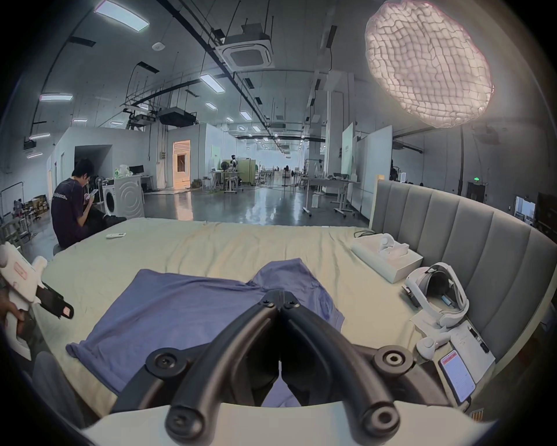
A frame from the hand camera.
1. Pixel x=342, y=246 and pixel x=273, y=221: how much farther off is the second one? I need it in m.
2.12 m.
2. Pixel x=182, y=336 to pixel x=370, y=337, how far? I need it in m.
0.45 m.
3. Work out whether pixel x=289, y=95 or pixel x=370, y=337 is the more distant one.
Pixel x=289, y=95.
